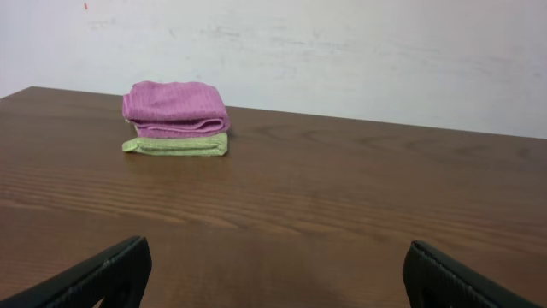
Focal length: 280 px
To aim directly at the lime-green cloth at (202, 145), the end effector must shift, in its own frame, down.
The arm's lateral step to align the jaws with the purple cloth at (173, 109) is 15.8cm to the left.
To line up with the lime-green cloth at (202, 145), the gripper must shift left.
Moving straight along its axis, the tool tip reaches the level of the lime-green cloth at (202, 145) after 32.8cm.
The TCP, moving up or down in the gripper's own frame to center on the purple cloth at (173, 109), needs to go 5.5cm down.
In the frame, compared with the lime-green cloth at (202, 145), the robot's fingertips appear lower.
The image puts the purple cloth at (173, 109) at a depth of 43.1cm.
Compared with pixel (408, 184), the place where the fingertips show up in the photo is lower.
